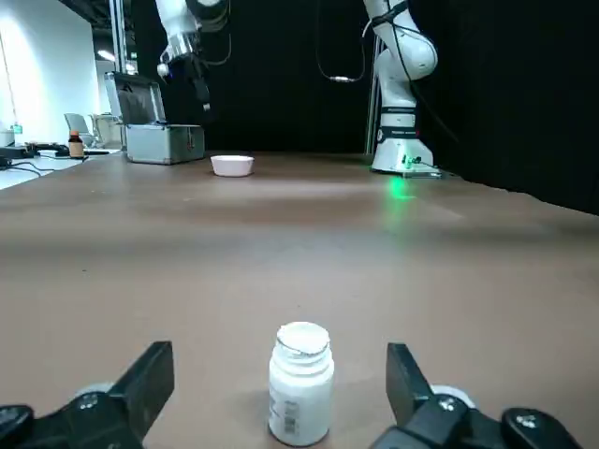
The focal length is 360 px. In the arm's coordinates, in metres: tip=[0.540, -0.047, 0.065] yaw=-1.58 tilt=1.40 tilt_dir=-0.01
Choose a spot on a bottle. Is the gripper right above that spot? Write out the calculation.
Bottle: pixel (300, 382)
Where the gripper would land: below the picture
Offset right in the picture ≈ 0.009 m
Offset up in the picture ≈ 0.012 m
Picture right, in the arm's axes = (cos(yaw), sin(yaw)) = (cos(-1.58), sin(-1.58)) = (-0.009, -1.000)
Picture up, in the arm's axes = (-sin(yaw), cos(yaw)) = (1.000, -0.009)
Move = offset right × picture right + offset up × picture up = 0.009 × (-0.009, -1.000) + 0.012 × (1.000, -0.009) = (0.012, -0.009) m
Goal = tip + move = (0.540, -0.047) + (0.012, -0.009) = (0.552, -0.056) m
Length of the move = √(0.012² + (-0.009)²) = 0.015 m
Lined up (within 0.02 m)? 0.015 < 0.02, so yes
